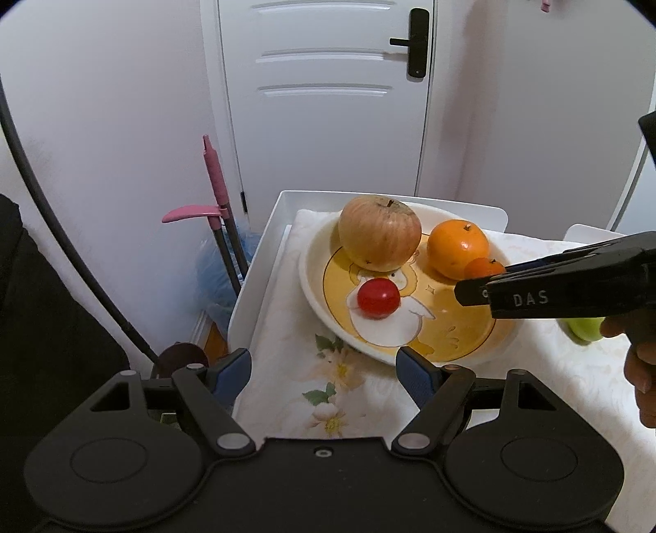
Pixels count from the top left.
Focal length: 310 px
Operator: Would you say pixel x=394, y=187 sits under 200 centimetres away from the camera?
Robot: yes
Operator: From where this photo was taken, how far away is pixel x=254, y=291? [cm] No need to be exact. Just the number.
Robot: 24
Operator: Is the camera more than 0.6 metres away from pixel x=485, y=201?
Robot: yes
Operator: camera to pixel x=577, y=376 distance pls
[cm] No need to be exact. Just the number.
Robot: 20
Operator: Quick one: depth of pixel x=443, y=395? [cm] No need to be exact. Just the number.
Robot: 8
